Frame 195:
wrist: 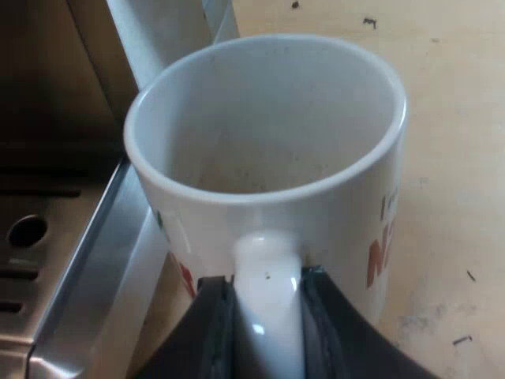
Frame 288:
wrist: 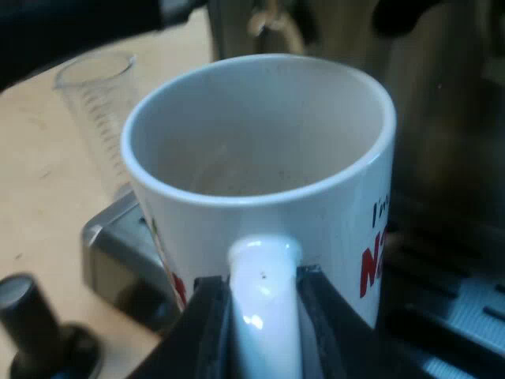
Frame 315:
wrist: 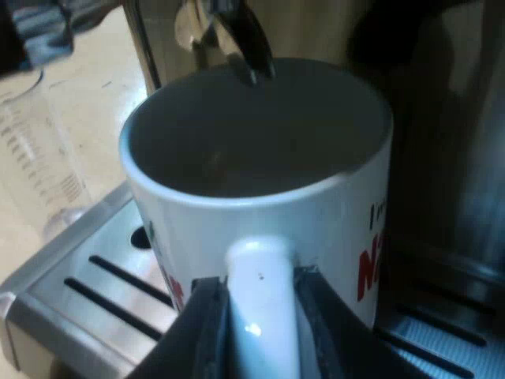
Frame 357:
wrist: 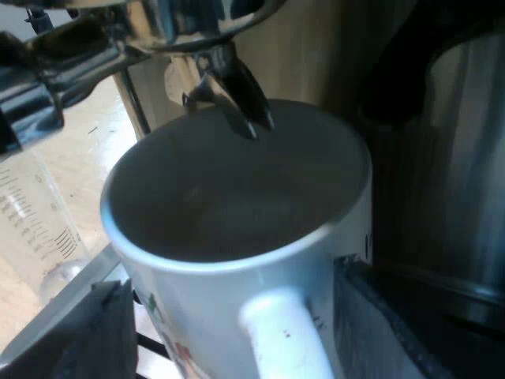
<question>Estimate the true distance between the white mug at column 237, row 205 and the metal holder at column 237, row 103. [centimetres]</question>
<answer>About 4.6 centimetres apart.</answer>
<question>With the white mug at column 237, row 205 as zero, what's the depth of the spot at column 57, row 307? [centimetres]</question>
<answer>The spot at column 57, row 307 sits 7.4 centimetres further back.</answer>
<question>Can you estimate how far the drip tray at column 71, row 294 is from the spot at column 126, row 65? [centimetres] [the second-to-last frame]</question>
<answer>Best guess: 35.2 centimetres.</answer>
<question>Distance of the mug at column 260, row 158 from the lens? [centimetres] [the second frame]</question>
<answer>Looks like 20.2 centimetres.</answer>
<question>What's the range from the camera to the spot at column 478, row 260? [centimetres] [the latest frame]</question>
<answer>The depth is 19.5 centimetres.</answer>
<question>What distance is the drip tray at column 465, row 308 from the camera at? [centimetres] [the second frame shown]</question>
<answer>I'd estimate 22.7 centimetres.</answer>
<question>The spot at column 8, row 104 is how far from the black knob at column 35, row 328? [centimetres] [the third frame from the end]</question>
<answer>Around 39.9 centimetres, point to point.</answer>
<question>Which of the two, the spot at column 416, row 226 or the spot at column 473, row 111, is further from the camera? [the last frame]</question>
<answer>I think the spot at column 416, row 226.</answer>
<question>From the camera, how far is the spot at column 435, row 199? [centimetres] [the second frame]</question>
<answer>Its depth is about 26.9 centimetres.</answer>
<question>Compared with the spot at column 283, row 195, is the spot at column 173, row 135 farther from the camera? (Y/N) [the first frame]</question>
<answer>Y</answer>
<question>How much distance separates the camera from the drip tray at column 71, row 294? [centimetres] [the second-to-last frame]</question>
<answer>That's 23.1 centimetres.</answer>
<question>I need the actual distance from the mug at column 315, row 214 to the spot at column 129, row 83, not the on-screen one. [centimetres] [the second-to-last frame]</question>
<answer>My estimate is 41.3 centimetres.</answer>
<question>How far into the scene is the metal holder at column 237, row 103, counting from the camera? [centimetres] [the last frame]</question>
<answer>The depth is 13.6 centimetres.</answer>
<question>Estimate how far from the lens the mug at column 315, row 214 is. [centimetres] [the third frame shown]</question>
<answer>Around 12.5 centimetres.</answer>
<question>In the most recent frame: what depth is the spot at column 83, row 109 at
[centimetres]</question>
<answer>It's roughly 52.5 centimetres from the lens.</answer>
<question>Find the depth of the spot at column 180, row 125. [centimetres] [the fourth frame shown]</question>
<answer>Maybe 16.6 centimetres.</answer>
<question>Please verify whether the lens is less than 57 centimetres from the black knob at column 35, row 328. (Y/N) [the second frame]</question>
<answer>Y</answer>
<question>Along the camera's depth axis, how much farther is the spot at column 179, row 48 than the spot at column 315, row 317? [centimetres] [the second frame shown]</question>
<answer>I'd say 55.9 centimetres.</answer>
